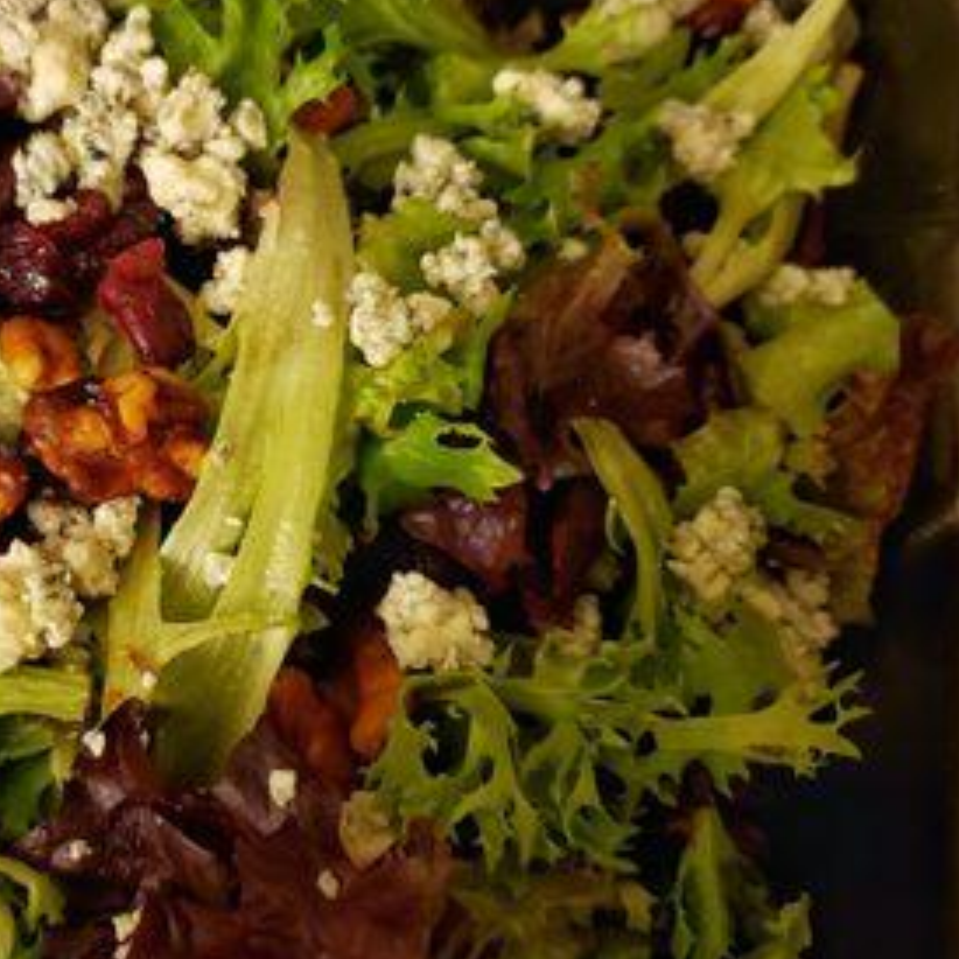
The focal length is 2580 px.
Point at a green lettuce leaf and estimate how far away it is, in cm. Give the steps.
Position in the image: (246, 491)
Opposite edges: (176, 778), (330, 155)
Size in the image = √((330 − 176)² + (778 − 155)²) = 642 px
Physical size ≈ 8.5 cm
Depth = focal length × physical size / size in the image = 2580 × 8.5 / 642 = 34.2 cm
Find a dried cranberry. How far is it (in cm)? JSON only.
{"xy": [64, 253], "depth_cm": 35.8}
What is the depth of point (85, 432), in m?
0.344
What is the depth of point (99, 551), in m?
0.340
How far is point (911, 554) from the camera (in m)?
0.356
